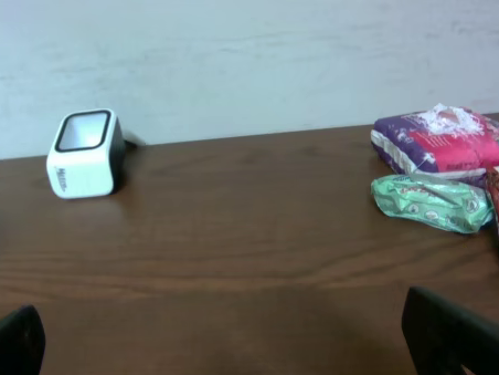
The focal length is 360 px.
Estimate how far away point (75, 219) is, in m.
0.46
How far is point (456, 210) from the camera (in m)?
0.34
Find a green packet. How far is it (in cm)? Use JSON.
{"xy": [430, 199], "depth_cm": 35.4}
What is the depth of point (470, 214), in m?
0.32
